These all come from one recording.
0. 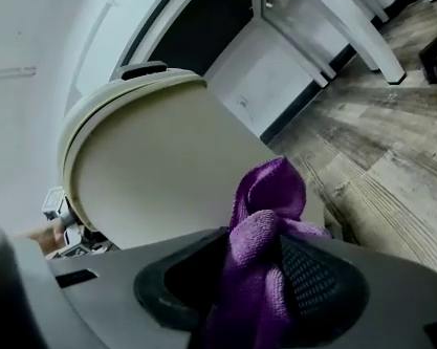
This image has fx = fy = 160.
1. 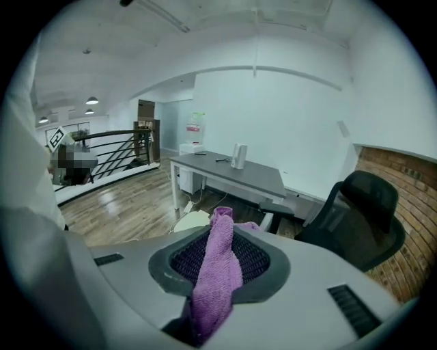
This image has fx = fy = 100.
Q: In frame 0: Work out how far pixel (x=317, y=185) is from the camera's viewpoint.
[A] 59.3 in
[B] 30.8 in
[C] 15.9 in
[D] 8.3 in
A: [C]
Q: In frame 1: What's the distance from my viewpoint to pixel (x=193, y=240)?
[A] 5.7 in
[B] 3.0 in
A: [B]
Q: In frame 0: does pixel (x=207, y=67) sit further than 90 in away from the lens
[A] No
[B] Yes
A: [A]
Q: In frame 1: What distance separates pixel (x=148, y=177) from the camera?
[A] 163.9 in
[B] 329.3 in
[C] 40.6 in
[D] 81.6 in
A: [D]
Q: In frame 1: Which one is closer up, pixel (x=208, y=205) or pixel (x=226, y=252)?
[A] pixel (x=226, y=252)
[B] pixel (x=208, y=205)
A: [A]
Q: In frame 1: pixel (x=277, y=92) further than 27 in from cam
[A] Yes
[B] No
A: [A]
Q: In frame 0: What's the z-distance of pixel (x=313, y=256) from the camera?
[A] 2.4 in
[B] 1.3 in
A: [A]
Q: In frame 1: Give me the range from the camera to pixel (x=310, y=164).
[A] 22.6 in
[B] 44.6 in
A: [B]
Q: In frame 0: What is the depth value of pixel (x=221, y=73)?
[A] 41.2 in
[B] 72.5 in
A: [A]
